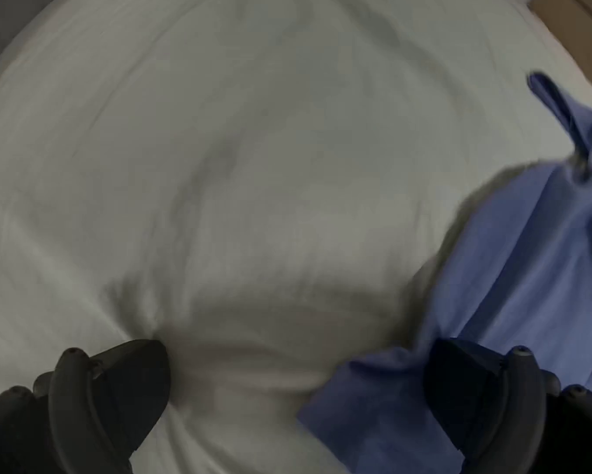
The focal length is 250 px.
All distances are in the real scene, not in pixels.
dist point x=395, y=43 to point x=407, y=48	0.8 cm
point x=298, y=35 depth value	10.5 cm
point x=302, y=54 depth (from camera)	10.5 cm
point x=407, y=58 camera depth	10.8 cm
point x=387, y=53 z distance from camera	10.7 cm
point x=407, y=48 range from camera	10.9 cm
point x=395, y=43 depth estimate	10.9 cm
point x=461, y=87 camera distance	10.7 cm
